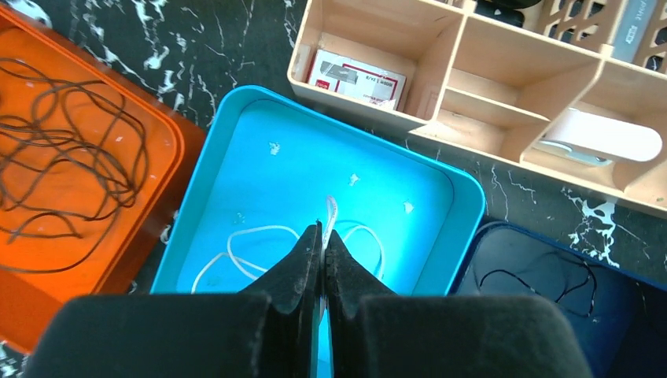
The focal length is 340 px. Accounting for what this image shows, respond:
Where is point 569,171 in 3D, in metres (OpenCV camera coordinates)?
(0.179, -0.015, 0.248)

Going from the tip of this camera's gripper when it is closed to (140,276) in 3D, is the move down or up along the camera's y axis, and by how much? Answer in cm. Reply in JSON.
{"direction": "down", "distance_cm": 5.1}

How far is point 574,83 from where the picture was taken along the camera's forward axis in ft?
0.644

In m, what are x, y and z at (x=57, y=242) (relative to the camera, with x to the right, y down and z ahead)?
(-0.218, 0.040, 0.272)

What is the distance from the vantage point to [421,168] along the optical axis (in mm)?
273

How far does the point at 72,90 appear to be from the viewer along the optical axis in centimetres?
26.1

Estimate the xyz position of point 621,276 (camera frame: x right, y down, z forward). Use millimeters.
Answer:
(248, 70, 282)

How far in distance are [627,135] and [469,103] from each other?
97mm

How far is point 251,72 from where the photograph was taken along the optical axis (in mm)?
266

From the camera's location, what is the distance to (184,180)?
246 mm

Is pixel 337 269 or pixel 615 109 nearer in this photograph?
pixel 337 269

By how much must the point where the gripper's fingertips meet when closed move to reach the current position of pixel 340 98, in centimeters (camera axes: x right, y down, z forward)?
(1.0, -6.9, 3.7)

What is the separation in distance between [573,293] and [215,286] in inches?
11.78

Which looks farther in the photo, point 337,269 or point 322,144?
point 322,144

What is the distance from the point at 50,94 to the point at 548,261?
422mm

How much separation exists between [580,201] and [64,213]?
1.375 feet

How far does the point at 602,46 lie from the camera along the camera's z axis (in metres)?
0.183

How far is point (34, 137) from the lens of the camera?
0.264 m

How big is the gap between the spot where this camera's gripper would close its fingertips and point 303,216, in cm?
12.6

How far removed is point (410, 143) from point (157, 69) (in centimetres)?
20.7

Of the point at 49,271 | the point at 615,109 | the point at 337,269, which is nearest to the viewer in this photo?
the point at 337,269

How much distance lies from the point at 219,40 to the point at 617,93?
0.277m

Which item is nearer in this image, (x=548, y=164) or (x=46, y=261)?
(x=548, y=164)

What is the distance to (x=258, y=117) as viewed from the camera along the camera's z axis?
26.6 centimetres

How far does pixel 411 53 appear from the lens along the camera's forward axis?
250mm

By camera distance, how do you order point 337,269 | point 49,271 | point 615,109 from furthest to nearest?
point 49,271, point 615,109, point 337,269

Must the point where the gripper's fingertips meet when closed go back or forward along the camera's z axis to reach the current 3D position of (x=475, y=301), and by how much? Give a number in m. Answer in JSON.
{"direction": "back", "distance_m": 0.116}
